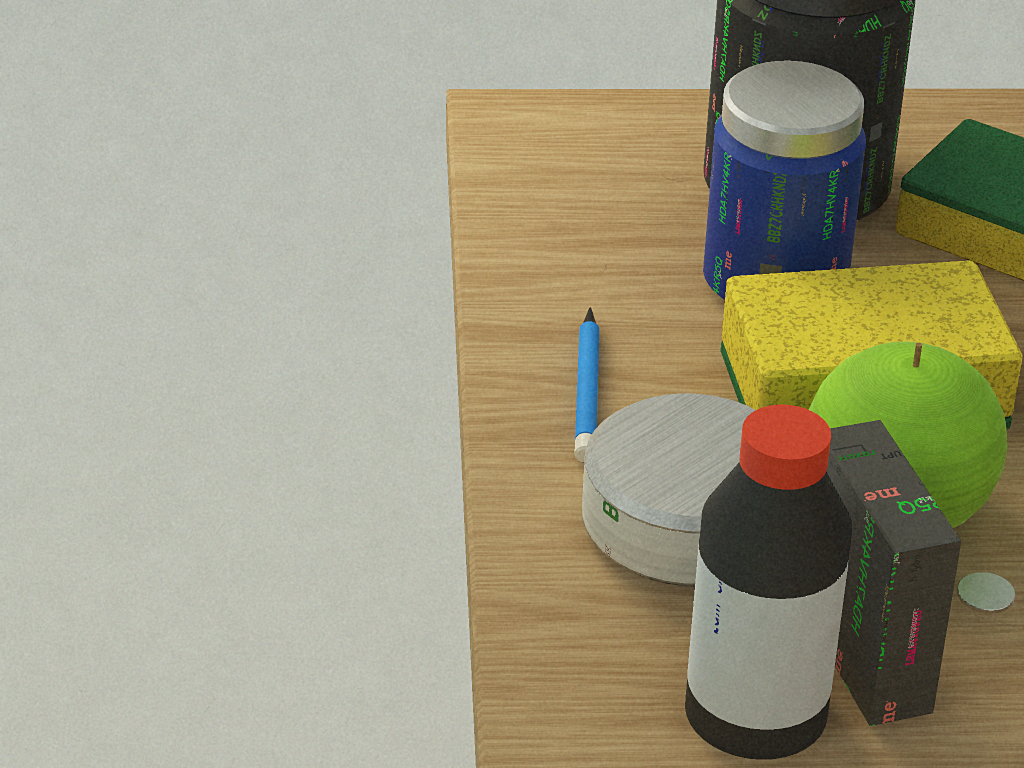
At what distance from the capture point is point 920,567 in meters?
0.950

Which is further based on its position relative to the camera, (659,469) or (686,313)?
(686,313)

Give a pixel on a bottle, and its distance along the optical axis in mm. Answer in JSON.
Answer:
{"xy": [769, 591], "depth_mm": 930}

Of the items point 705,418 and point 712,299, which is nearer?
point 705,418

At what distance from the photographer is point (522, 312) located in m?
1.194

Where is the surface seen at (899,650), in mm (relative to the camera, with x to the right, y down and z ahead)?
(138, 95, 973)

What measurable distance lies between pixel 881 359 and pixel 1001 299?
0.581 feet

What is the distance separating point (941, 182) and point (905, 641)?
32.2 centimetres

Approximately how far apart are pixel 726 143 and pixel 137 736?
3.751ft

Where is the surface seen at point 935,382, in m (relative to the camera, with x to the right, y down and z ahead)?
(0.161, -0.001, 1.042)

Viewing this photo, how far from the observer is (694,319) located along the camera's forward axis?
1.193m

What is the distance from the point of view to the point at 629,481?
104.7cm

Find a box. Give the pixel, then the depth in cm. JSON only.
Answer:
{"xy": [891, 577], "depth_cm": 94.9}

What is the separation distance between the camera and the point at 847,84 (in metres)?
1.165

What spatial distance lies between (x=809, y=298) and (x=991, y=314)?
75 mm

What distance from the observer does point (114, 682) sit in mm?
2213

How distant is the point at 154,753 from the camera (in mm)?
2150

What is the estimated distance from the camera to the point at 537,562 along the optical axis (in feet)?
3.481
